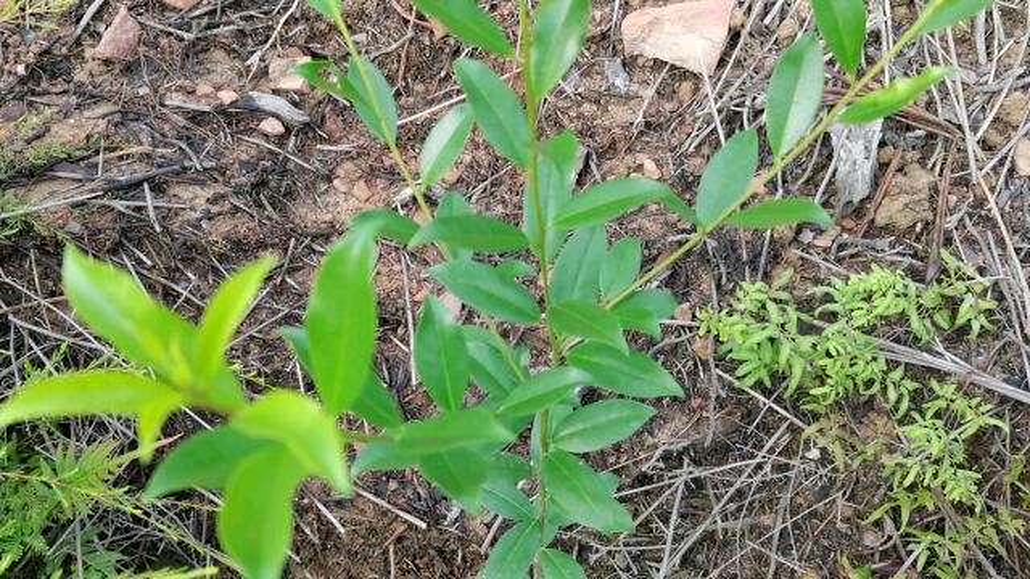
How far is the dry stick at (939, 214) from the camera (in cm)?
59.7
